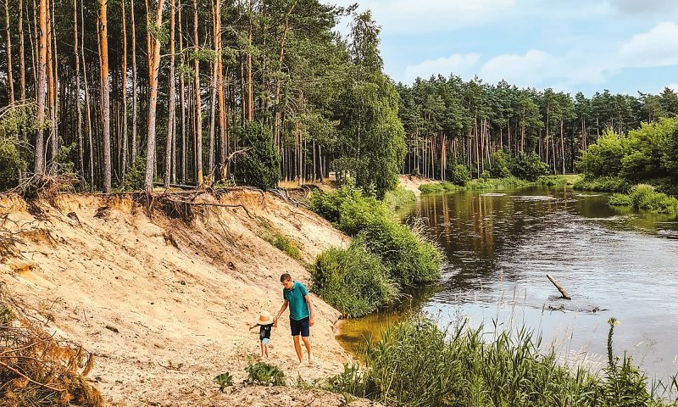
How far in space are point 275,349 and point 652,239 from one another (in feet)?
83.8

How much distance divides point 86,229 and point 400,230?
42.5 feet

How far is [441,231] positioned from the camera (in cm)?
3466

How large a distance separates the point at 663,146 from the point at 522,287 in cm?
4405

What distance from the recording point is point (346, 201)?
25984 millimetres

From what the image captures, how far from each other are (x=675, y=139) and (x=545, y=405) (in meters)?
52.5

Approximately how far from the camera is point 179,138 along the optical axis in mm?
52750

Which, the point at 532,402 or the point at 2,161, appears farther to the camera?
the point at 2,161

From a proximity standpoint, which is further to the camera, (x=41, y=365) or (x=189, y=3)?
(x=189, y=3)

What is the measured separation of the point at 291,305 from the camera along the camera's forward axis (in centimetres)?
960

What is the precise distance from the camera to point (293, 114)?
3300cm

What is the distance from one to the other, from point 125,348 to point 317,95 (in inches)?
1138

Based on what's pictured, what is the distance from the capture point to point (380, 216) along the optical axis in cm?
2395

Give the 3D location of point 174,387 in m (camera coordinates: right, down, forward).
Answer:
(-2.33, 2.60, 7.39)

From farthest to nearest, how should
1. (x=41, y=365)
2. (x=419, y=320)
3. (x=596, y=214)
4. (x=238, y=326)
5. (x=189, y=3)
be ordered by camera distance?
(x=596, y=214)
(x=189, y=3)
(x=238, y=326)
(x=419, y=320)
(x=41, y=365)

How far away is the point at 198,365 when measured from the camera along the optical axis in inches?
348

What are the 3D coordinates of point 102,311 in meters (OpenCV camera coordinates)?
(-4.60, 2.10, 10.13)

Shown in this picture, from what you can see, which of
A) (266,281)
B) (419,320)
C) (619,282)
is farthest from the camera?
(619,282)

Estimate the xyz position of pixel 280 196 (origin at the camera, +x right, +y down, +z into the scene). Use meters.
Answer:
(-2.88, -0.36, 25.94)

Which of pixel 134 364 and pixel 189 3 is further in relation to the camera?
pixel 189 3

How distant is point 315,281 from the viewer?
17.3m

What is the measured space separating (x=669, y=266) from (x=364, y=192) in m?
21.4

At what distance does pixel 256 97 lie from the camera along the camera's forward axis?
3197 cm
